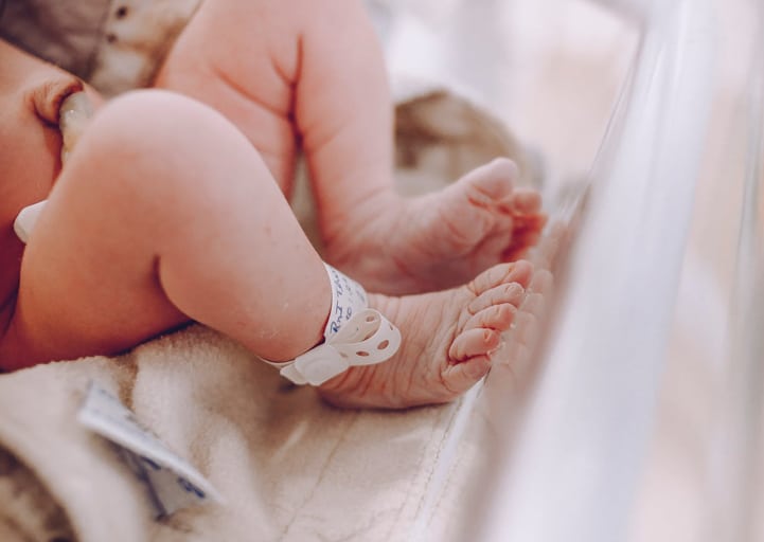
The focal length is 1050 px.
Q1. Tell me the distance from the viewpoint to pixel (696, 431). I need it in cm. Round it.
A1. 31 cm

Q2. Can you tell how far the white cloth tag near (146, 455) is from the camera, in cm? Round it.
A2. 34 cm

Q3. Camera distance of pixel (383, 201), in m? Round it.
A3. 0.46 m

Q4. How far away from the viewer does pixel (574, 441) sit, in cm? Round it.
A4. 30 cm

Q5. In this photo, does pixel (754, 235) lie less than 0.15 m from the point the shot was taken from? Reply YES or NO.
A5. NO

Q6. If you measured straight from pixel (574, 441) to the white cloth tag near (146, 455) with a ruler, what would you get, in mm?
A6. 136 mm

